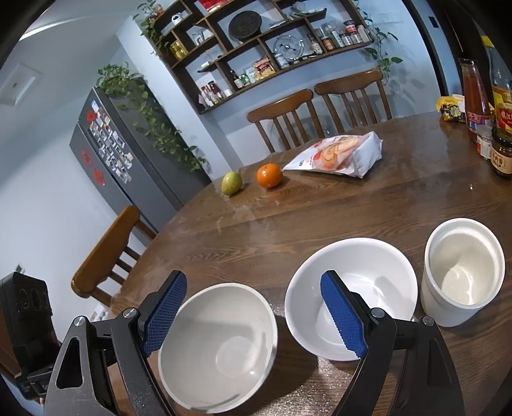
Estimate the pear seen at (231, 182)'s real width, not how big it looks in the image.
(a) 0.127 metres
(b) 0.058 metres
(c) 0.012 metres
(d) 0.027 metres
(b)
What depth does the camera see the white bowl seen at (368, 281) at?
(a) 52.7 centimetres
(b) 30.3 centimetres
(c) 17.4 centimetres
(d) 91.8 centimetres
(c)
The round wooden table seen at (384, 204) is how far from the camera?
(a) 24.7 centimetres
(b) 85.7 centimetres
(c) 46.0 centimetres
(a)
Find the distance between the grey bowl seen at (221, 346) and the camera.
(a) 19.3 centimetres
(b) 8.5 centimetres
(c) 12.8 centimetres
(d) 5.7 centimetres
(a)
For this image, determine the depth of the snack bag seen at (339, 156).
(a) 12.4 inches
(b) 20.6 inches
(a)
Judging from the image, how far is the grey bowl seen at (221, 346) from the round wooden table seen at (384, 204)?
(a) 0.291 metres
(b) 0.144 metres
(a)
